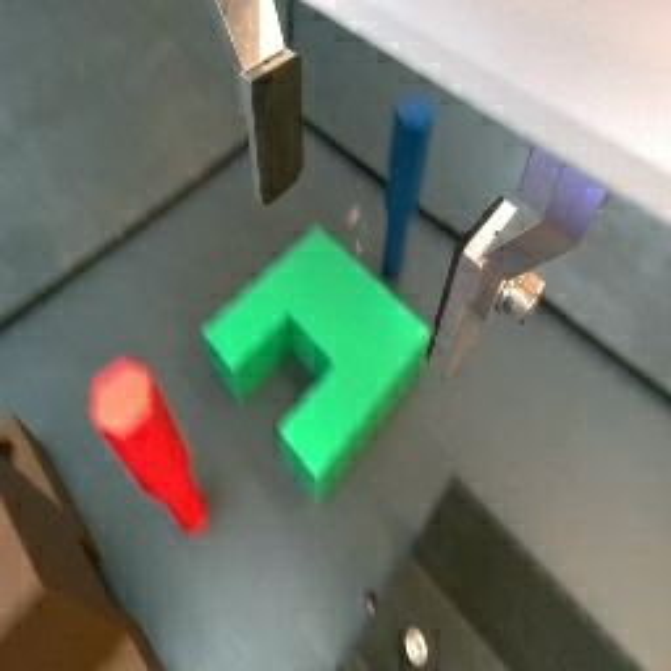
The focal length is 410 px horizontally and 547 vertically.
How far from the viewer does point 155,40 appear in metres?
0.324

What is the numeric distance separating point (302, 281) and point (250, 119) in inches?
4.85

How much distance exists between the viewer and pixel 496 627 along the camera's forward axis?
0.637 feet

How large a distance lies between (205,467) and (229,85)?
10.08 inches

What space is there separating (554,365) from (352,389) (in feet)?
0.486

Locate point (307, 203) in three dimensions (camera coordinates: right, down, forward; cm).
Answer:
(-1.7, -8.6, 34.8)

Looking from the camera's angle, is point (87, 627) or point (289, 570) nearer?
point (87, 627)

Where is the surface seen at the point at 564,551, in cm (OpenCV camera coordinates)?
(13.1, 8.8, 22.4)

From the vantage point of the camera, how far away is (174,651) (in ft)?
0.655

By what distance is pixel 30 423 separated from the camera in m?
0.252

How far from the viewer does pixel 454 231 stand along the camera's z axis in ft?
1.074

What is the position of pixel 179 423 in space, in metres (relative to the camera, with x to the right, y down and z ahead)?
(-0.092, 0.040, 0.255)

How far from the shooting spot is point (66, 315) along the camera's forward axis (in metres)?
0.290

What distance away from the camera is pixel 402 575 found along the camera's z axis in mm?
211

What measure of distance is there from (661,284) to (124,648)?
13.37 inches

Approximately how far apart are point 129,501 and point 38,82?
22.7 cm

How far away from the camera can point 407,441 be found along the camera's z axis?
25.2cm

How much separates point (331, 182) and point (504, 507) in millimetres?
238

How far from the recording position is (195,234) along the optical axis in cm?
32.8

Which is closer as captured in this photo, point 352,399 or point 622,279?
point 352,399

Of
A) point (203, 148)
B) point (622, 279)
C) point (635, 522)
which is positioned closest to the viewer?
point (635, 522)

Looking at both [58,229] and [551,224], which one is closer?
[551,224]

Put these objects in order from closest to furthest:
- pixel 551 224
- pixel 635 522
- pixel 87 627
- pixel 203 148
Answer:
pixel 551 224
pixel 87 627
pixel 635 522
pixel 203 148
